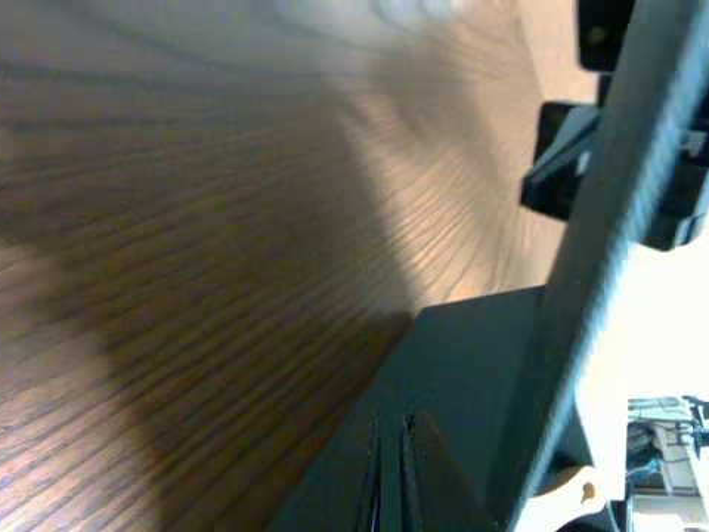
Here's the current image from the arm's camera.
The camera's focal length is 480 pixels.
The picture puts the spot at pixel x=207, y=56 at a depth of 8 inches.
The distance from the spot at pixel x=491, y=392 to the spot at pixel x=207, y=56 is 7 inches.
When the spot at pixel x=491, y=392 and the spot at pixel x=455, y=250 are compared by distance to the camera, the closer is the spot at pixel x=491, y=392.
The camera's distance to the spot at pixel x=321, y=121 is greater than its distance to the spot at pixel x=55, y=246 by 5 inches.
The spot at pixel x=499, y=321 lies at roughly 10 inches from the camera.
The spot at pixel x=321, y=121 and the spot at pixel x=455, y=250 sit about 6 inches from each other.
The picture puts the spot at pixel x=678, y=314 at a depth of 32 inches.
